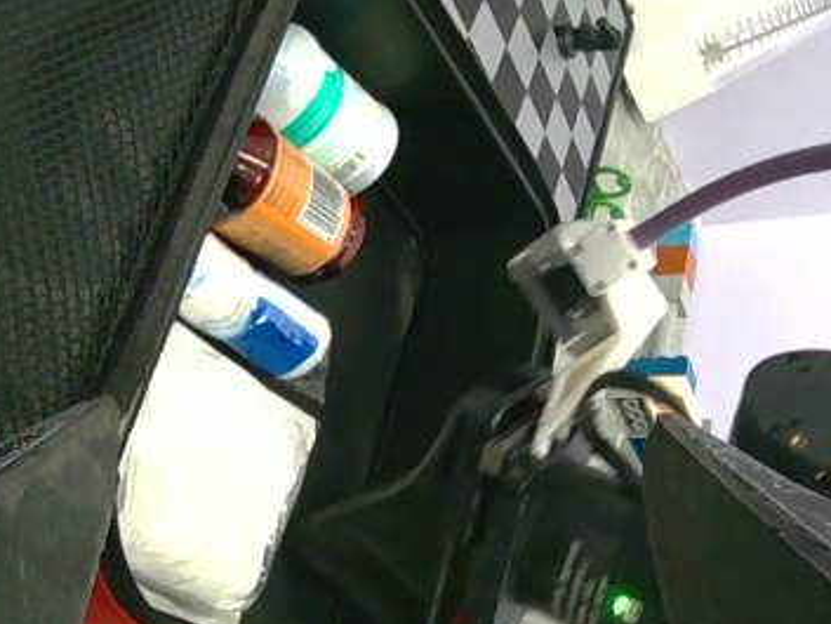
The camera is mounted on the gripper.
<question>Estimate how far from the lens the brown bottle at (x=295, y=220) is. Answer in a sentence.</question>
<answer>The brown bottle at (x=295, y=220) has a depth from the camera of 34.2 centimetres.</answer>
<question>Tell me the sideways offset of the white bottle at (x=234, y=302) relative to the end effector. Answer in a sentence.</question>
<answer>In the left-right direction, the white bottle at (x=234, y=302) is displaced from the claw by 6.1 centimetres to the left.</answer>
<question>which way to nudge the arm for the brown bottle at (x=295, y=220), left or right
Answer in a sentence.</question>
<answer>The side of the gripper that the brown bottle at (x=295, y=220) is on is the left.</answer>
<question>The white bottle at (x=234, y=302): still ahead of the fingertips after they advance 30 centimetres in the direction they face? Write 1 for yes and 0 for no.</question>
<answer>0</answer>
